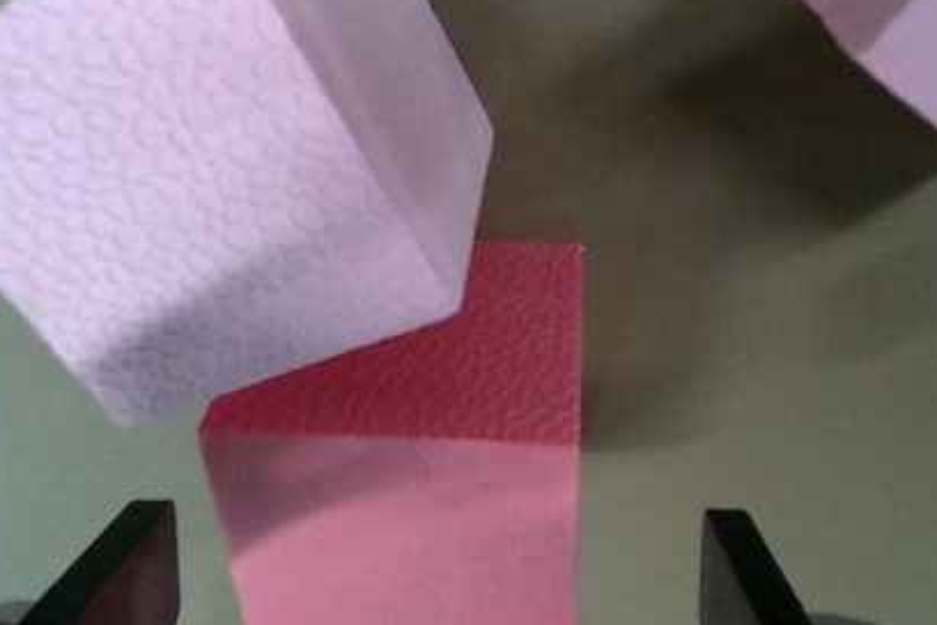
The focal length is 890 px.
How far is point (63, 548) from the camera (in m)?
0.240
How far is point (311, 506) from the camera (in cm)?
14.4
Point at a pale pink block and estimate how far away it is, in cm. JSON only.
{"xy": [168, 187], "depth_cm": 11.2}
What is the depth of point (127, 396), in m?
0.130
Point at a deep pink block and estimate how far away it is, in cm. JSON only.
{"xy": [407, 506], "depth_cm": 14.2}
